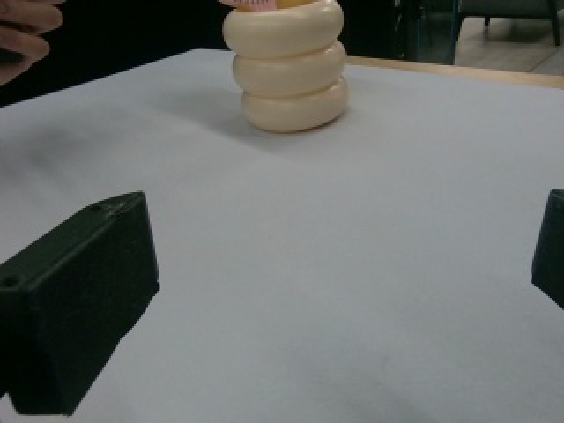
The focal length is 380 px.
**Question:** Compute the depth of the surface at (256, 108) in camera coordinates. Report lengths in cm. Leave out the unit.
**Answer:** 34.3

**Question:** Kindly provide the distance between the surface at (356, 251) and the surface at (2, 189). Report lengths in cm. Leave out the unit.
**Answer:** 31.0

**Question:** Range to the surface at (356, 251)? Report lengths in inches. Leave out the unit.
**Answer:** 8.0

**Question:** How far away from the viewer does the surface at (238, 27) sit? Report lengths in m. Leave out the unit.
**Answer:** 0.305

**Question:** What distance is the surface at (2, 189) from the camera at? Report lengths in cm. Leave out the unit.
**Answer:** 34.3

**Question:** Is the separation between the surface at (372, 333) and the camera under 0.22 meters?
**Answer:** Yes.

